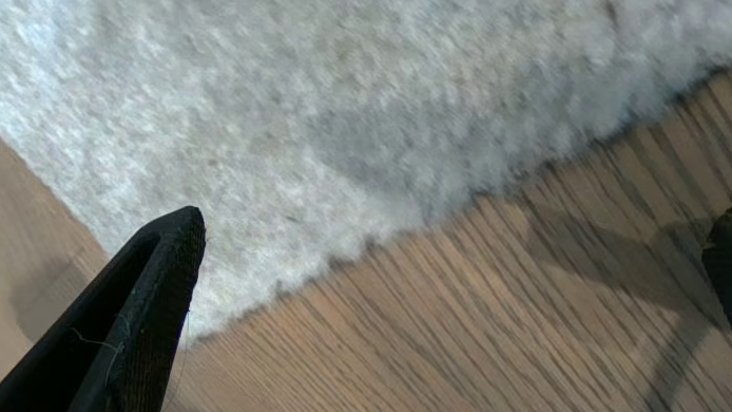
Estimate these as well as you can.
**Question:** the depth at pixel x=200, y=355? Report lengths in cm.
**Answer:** 23.8 cm

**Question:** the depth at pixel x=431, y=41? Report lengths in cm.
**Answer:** 11.3 cm

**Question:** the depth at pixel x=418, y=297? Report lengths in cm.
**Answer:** 16.0 cm

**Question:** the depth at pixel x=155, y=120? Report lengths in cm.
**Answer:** 17.4 cm

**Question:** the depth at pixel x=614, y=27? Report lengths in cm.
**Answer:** 9.5 cm

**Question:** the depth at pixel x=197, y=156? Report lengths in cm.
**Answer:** 17.1 cm

